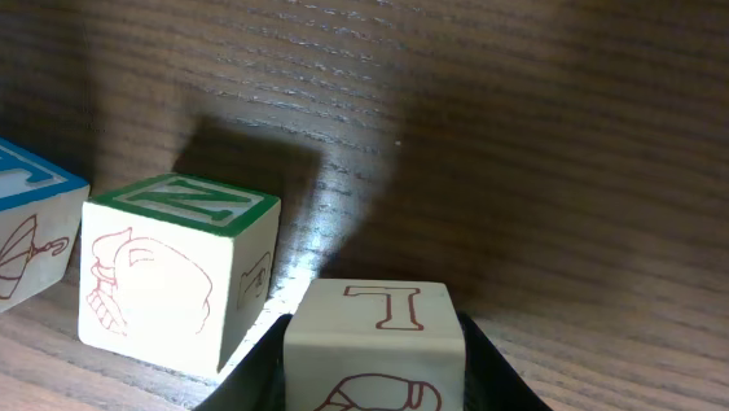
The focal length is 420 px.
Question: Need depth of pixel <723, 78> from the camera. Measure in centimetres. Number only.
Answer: 8.3

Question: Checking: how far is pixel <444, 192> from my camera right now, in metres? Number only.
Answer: 0.096

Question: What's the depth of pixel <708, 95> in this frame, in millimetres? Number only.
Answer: 84

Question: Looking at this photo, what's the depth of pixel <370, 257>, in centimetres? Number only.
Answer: 10.2

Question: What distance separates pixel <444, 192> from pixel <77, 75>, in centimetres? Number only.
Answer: 9.2

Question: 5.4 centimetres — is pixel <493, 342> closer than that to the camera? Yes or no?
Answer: no

